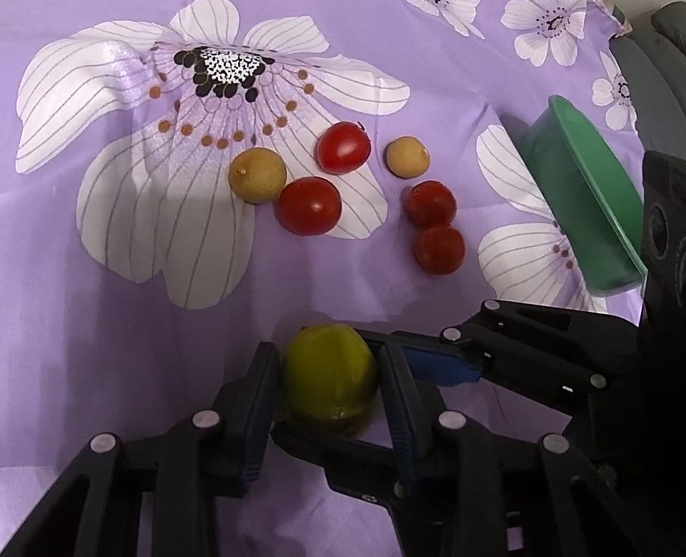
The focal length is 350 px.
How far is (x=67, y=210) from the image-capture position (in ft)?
0.293

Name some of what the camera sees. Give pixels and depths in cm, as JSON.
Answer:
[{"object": "smaller tan round fruit", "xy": [406, 157], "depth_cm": 19.8}, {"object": "green fruit", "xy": [329, 378], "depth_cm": 10.8}, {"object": "purple flowered cloth", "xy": [46, 292], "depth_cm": 8.3}, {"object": "red tomato", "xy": [309, 205], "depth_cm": 14.9}, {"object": "green bowl", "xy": [590, 200], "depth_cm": 20.1}]

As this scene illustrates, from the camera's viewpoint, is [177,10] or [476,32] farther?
[476,32]

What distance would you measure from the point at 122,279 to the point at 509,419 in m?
0.203

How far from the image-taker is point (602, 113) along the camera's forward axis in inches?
23.46

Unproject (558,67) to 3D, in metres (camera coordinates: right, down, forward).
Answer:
(0.493, -0.471, 0.578)

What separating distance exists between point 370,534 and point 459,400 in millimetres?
83

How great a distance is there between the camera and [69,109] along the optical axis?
100 millimetres

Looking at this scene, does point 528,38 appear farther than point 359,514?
Yes

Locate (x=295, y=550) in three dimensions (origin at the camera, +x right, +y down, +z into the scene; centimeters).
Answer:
(-1.7, 10.5, 10.4)

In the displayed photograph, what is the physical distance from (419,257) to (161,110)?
5.86 inches

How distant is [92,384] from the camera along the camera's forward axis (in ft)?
0.252

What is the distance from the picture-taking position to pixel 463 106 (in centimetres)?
24.1

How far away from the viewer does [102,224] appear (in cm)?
9.3

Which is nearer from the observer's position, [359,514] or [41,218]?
[41,218]

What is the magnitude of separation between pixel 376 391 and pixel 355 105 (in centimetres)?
16.1

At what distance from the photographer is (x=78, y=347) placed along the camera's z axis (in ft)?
0.260

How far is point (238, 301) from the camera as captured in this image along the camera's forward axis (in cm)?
13.7
